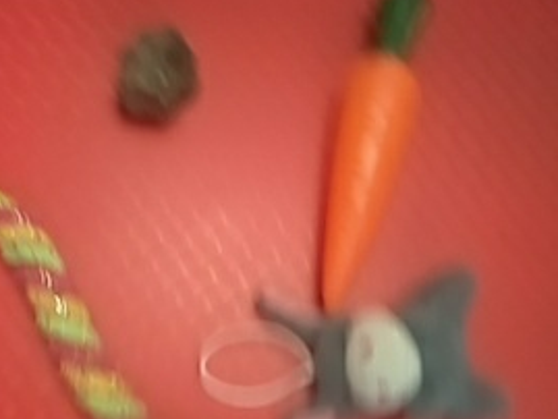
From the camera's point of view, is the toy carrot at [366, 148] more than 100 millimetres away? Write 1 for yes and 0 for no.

1

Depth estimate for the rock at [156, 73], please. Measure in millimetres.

280 millimetres

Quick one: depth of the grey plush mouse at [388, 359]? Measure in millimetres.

258 millimetres

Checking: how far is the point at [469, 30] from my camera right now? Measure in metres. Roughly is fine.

0.32 metres

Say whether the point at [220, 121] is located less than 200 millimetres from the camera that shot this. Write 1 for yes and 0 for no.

0

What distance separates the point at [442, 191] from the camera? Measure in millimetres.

296 millimetres

